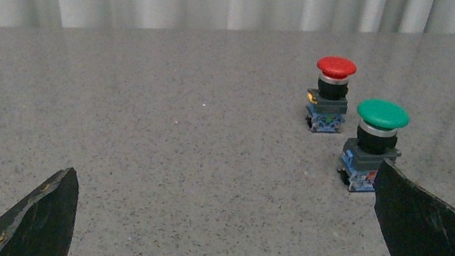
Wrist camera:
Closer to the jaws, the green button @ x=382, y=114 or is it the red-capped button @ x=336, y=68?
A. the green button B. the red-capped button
A
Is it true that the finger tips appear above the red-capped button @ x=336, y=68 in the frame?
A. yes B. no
B
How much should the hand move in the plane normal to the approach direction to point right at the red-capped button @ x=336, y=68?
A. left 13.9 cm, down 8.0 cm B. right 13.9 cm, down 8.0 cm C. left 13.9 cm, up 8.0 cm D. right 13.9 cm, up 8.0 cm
B
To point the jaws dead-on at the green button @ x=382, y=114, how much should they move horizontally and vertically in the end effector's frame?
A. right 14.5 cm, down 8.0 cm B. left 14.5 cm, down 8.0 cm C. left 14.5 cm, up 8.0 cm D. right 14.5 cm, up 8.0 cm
A
